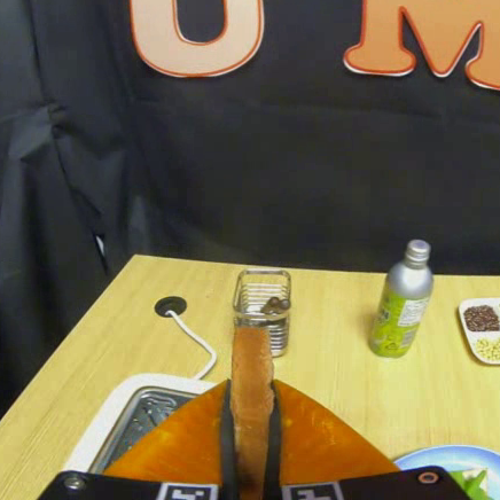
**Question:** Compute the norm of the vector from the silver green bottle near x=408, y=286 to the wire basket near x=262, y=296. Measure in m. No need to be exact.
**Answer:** 0.21

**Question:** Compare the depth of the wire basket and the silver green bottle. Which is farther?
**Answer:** wire basket

